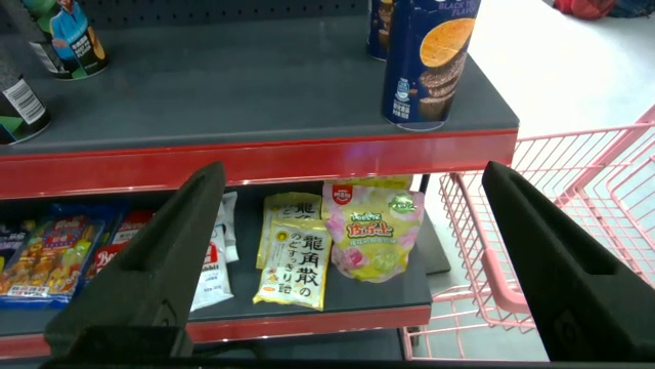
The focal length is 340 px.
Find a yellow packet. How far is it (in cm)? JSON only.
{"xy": [294, 273], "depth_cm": 65.3}
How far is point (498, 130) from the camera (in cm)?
31.3
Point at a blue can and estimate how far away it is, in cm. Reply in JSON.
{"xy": [433, 22], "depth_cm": 24.0}
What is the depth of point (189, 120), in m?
0.328
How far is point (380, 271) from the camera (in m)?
0.636
